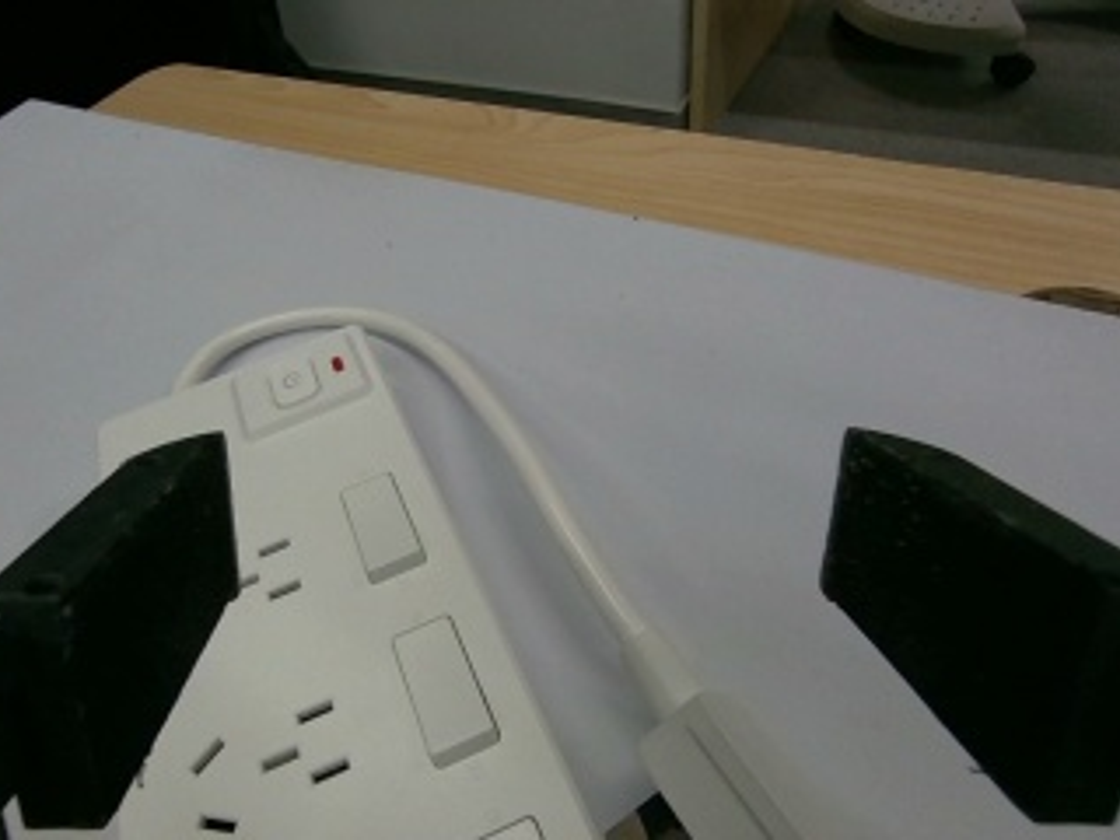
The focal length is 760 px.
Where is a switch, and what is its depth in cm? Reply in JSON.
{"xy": [456, 726], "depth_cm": 14.8}
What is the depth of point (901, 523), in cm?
8.9
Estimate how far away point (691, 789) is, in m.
0.128
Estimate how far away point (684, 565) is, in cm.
19.0
